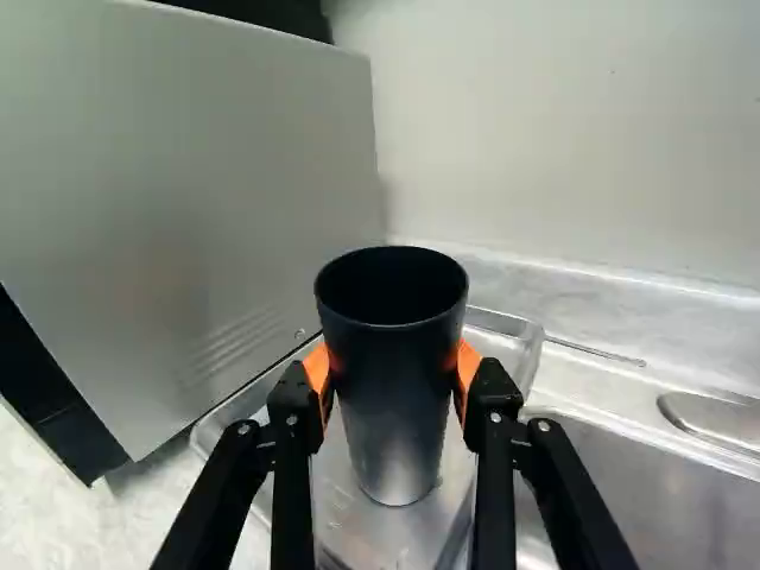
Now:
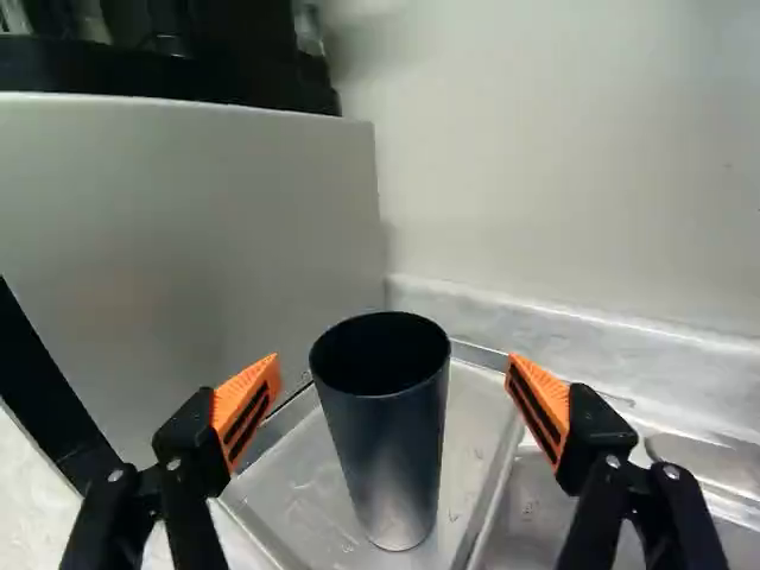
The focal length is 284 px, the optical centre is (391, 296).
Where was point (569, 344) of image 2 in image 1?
[578, 304]
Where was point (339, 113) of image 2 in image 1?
[332, 42]
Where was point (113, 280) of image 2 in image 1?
[71, 201]
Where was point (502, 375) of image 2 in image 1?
[502, 336]
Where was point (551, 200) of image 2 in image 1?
[565, 145]
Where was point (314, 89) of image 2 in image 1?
[303, 13]
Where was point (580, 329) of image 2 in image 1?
[590, 287]
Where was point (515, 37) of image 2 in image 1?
out of view
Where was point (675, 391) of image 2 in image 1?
[688, 350]
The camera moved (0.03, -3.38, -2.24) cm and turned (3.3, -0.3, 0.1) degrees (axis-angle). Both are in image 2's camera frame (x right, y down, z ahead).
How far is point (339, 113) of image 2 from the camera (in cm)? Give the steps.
In image 1: (332, 42)
Lens distortion: small
Without the rotation = (332, 42) rotated by (-3.3, 0.3, -0.1) degrees = (336, 70)
Disparity in y = 70 - 113 = -43 px
Pixels from centre = 70 - 296 = -226 px
Depth = (focal length * move down - pixels from centre * move ahead) / disparity = (284 * (-3.38) - (-226) * (-2.24)) / (-43) = (-959.92 - 506.24) / (-43) = -1466.16 / (-43) = 34.1 cm
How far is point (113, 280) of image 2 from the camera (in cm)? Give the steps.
In image 1: (71, 201)
Lens distortion: too large to triangulate
Depth by eye ≈ 18.0 cm
